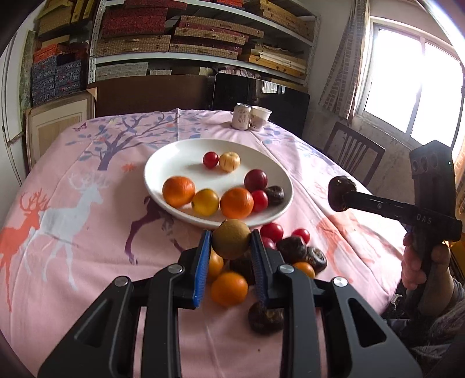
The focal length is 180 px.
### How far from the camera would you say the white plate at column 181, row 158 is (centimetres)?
34.7

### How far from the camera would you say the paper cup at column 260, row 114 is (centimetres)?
59.1

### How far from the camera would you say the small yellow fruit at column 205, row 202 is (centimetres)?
23.0

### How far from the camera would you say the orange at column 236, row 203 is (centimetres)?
23.4

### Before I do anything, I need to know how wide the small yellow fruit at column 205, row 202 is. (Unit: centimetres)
3.5

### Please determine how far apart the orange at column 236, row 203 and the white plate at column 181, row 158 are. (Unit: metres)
0.176

